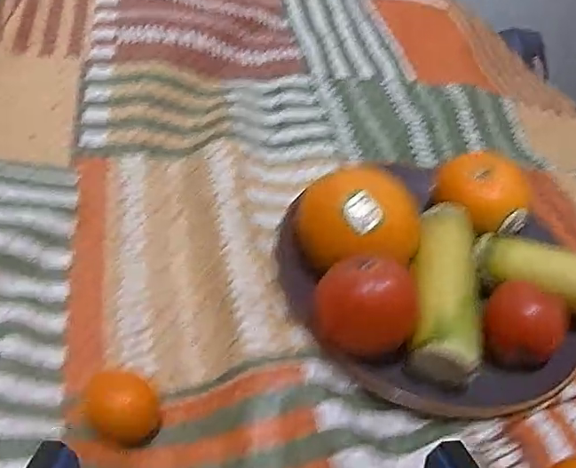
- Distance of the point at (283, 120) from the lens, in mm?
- 431 mm.
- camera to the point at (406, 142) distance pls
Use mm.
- 443 mm.
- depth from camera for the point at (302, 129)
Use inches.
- 16.7 in.
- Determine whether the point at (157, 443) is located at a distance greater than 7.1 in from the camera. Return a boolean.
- True
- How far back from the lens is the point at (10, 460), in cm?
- 19.1 cm.
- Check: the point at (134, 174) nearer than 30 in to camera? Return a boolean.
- True
